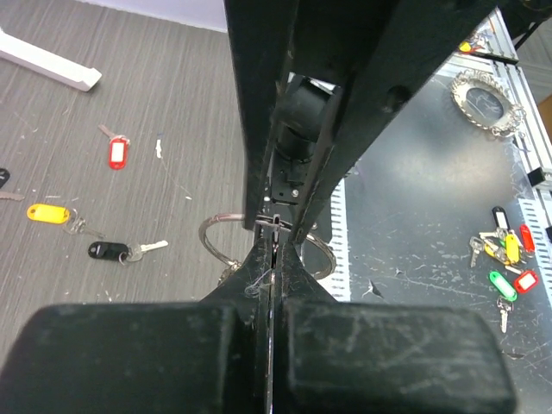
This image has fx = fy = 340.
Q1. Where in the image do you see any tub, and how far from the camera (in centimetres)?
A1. not in view

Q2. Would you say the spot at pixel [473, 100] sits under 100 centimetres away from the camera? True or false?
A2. true

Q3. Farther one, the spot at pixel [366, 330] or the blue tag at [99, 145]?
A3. not in view

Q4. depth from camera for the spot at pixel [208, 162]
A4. 50.4 centimetres

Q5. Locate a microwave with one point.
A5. no microwave visible

